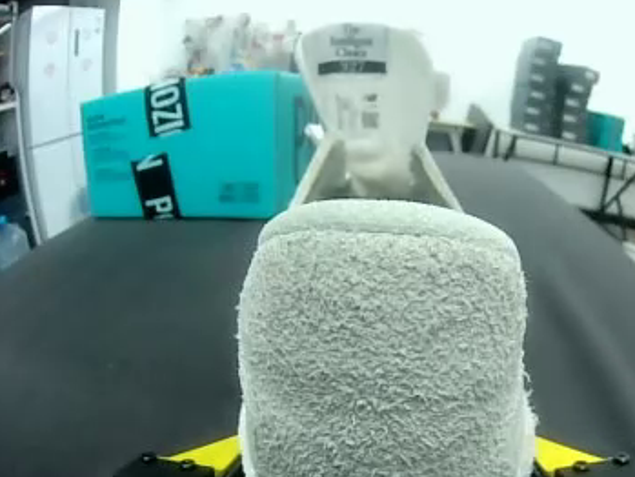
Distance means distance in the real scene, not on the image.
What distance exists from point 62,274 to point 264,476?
1.141ft

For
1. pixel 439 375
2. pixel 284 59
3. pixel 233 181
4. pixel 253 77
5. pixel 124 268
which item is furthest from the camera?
pixel 284 59

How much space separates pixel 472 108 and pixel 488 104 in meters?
0.18

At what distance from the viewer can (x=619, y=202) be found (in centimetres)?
265.2

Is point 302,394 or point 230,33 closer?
point 302,394

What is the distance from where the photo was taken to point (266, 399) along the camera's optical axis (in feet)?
0.21

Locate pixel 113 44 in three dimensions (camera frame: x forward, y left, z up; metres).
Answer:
(2.632, 1.786, 1.668)

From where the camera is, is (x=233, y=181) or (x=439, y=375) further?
(x=233, y=181)

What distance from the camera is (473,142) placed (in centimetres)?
228.9

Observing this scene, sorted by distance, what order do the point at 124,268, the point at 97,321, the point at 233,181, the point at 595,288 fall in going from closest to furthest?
the point at 97,321 < the point at 595,288 < the point at 124,268 < the point at 233,181

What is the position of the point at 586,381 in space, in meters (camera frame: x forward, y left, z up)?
(0.162, -0.146, -0.076)

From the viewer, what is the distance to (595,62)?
229.9cm

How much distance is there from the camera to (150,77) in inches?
126.28

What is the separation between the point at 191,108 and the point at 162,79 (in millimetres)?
3530

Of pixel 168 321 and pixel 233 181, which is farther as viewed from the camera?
pixel 233 181

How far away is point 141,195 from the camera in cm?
43.4

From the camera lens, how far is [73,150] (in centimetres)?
252.7

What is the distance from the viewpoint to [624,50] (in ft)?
7.11

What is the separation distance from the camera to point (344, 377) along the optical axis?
58mm

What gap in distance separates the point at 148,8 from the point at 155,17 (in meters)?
0.14

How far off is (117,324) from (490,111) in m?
3.10

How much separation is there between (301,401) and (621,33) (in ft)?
12.08

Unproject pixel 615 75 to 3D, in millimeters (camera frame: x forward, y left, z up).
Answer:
(2265, -2338, 1483)
